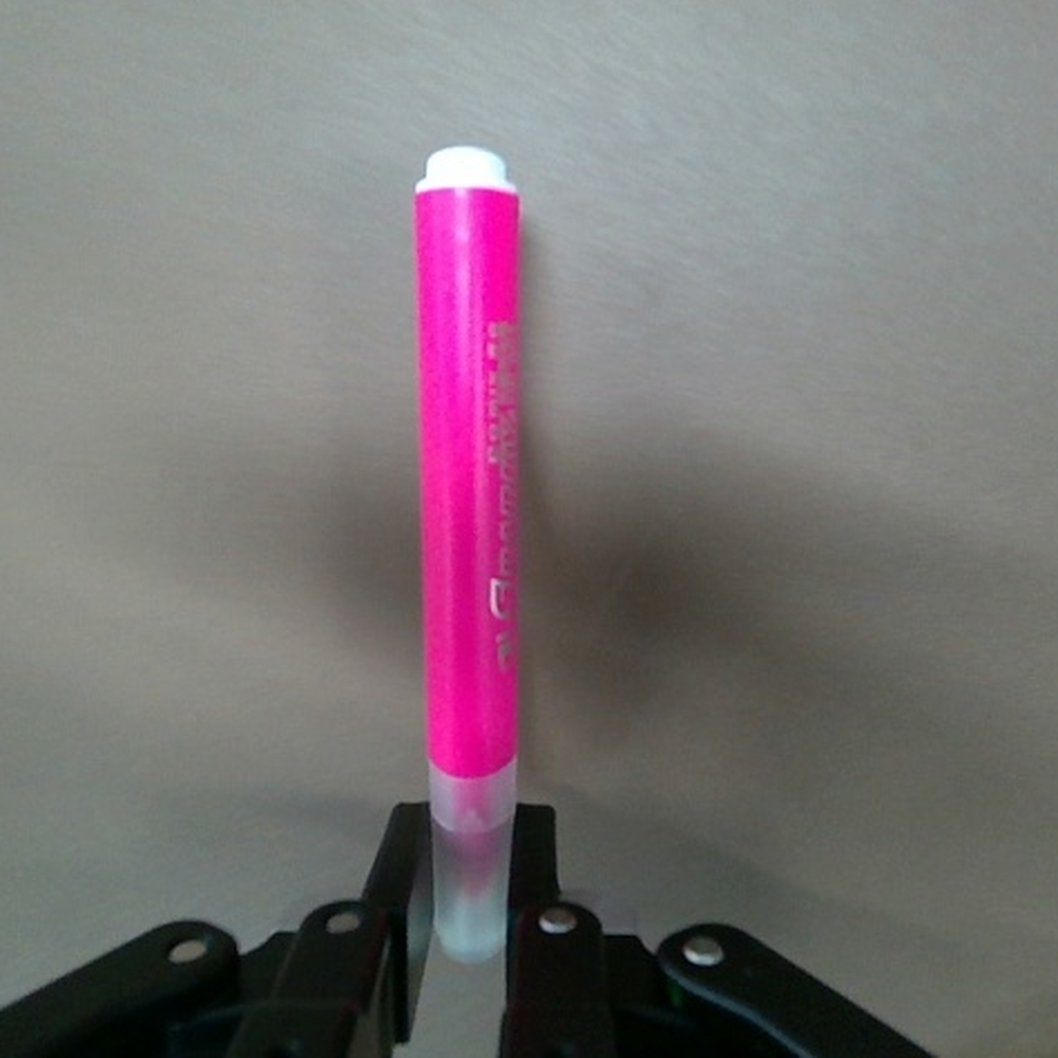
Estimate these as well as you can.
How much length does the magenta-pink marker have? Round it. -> 5 inches.
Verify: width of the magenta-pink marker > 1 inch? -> Nope.
